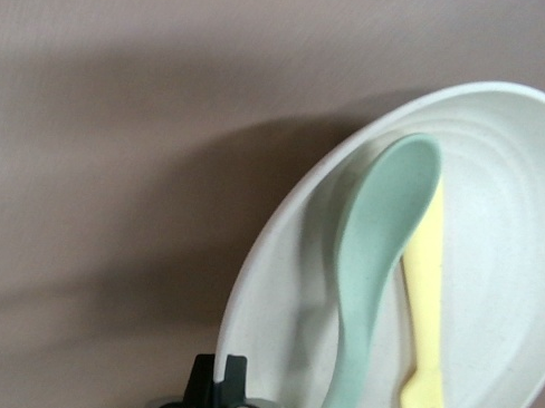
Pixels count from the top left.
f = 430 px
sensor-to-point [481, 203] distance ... 19.1 centimeters
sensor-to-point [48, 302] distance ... 16.5 centimeters
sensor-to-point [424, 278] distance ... 18.8 centimeters
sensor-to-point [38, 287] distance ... 16.3 centimeters
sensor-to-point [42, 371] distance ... 17.0 centimeters
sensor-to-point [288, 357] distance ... 17.1 centimeters
